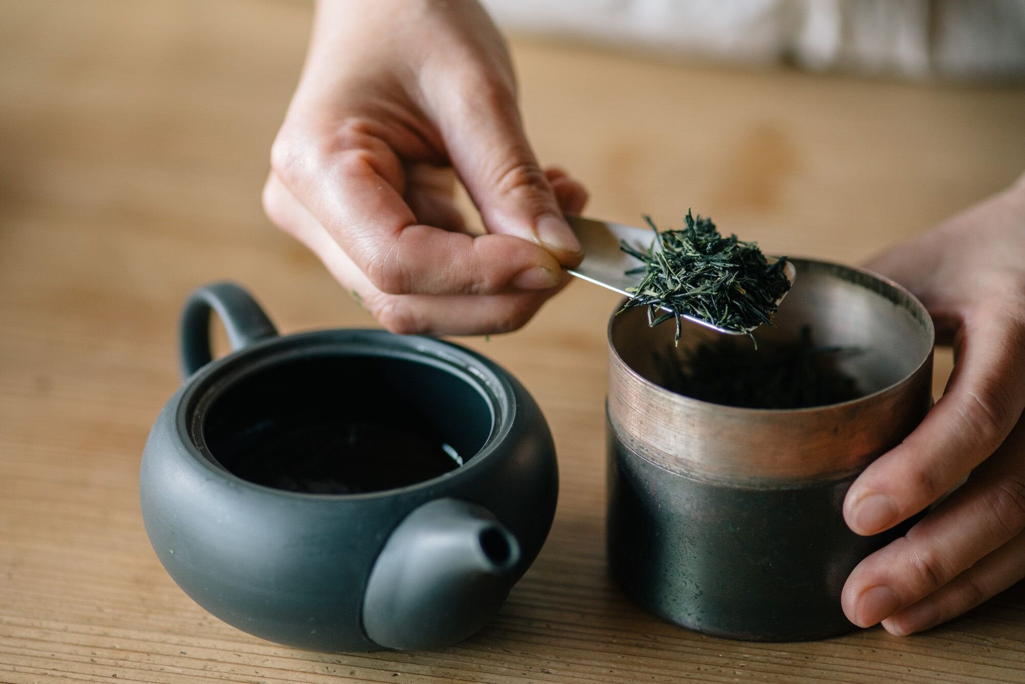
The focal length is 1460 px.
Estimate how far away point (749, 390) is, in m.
0.425
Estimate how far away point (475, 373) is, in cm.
39.2
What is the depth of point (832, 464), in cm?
34.9
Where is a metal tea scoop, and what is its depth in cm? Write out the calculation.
Pixel: (619, 260)
Edges: (566, 219), (777, 305)
Size in the image = √((777 − 566)² + (305 − 219)²) = 228 px
Real size ≈ 6.7 cm
Depth = focal length × real size ÷ size in the image = 1460 × 6.7 ÷ 228 = 42.9 cm
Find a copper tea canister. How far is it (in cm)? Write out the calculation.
Pixel: (757, 468)
Edges: (653, 610), (889, 284)
Size in the image = √((889 − 653)² + (610 − 284)²) = 402 px
Real size ≈ 10.1 cm
Depth = focal length × real size ÷ size in the image = 1460 × 10.1 ÷ 402 = 36.7 cm
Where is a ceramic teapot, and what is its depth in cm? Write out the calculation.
Pixel: (351, 488)
Edges: (148, 439), (548, 528)
Size in the image = √((548 − 148)² + (528 − 439)²) = 410 px
Real size ≈ 10.0 cm
Depth = focal length × real size ÷ size in the image = 1460 × 10.0 ÷ 410 = 35.6 cm
